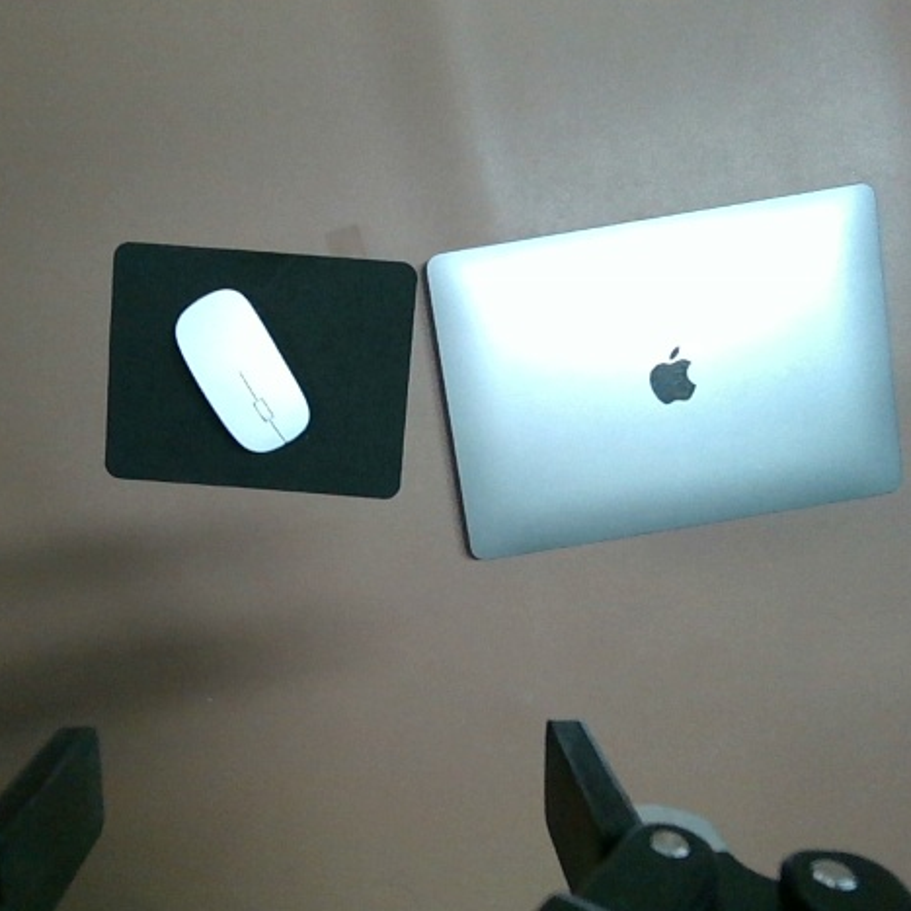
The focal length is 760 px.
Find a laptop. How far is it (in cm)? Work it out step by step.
Pixel: (673, 369)
Opposite edges: (448, 409), (888, 336)
Apparent span = √((888 - 448)² + (409 - 336)²) = 446 px
True span ≈ 30.3 cm
Distance = focal length · true span / apparent span = 760 · 30.3 / 446 = 51.6 cm
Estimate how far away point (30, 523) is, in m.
0.534
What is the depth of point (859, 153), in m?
0.501
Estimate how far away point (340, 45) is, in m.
0.497
